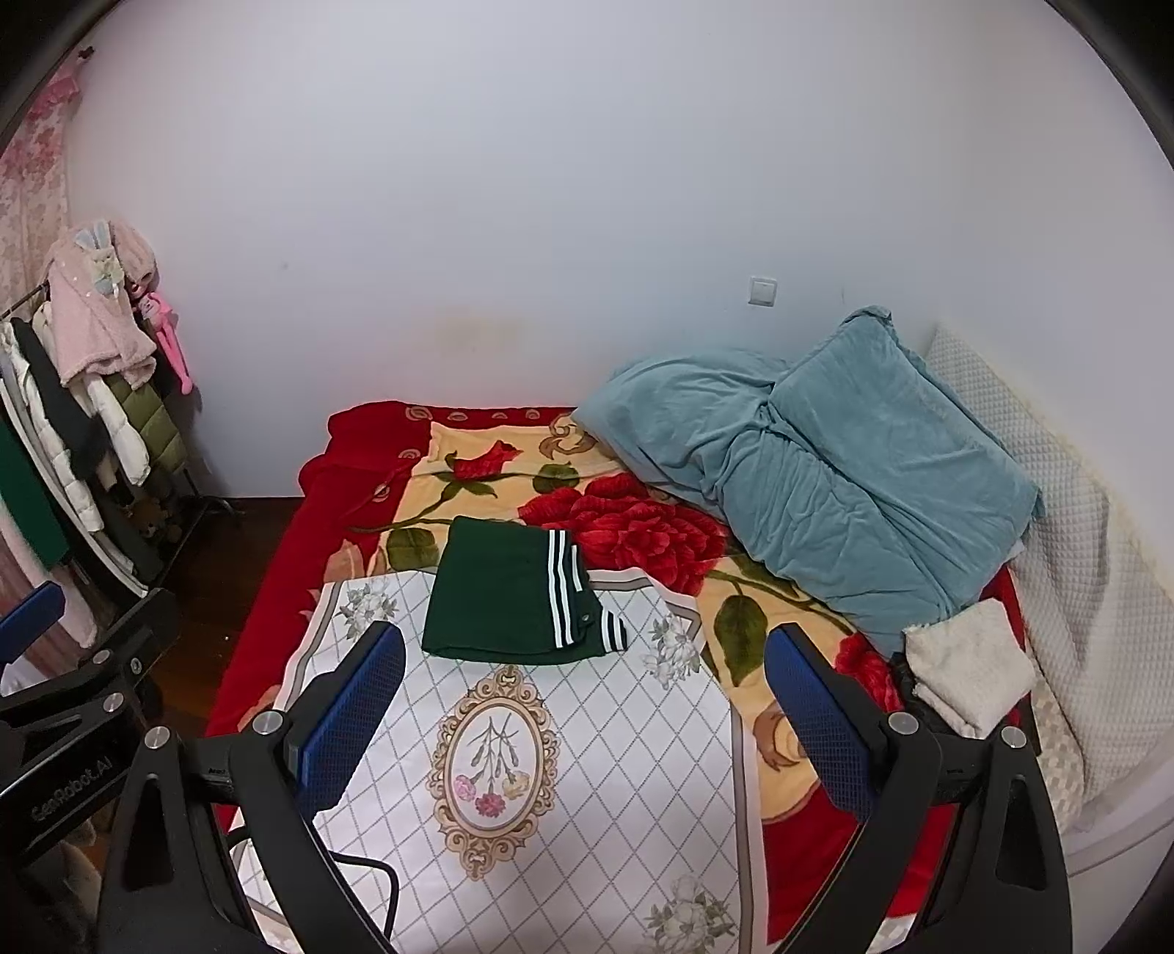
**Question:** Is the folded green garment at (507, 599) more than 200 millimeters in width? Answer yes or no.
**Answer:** Yes.

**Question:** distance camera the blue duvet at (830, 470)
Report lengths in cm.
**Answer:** 86.3 centimeters.

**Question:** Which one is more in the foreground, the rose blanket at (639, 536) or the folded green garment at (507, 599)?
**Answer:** The folded green garment.

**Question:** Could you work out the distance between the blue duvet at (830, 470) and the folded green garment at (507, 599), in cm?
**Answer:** 71.7 centimeters.

